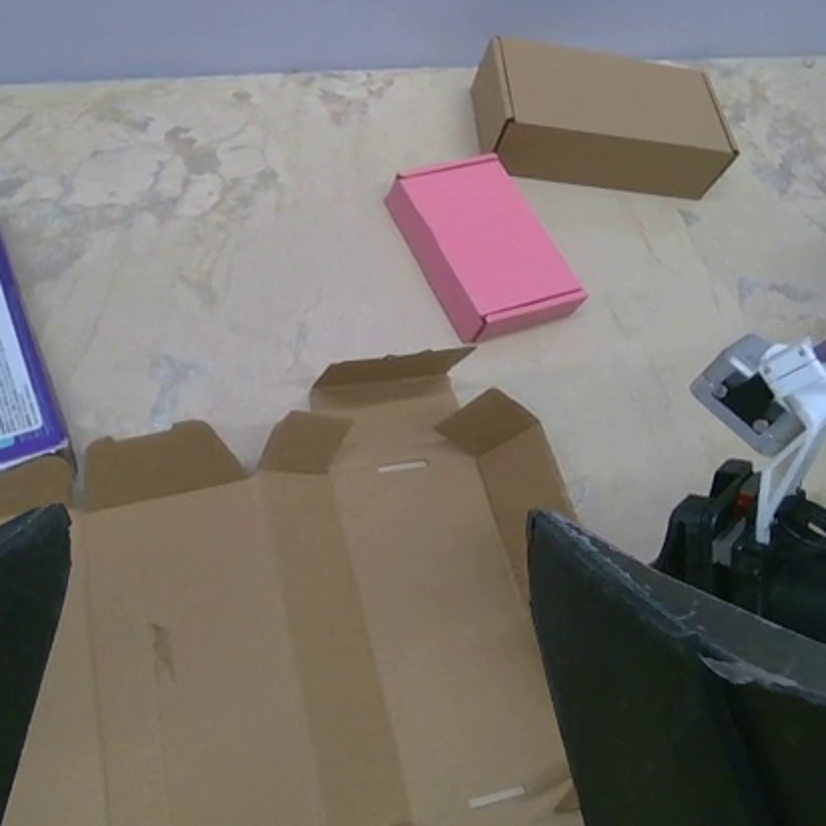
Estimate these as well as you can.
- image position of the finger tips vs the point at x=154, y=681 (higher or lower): higher
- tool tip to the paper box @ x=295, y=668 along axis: 75 mm
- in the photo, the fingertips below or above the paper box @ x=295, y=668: above
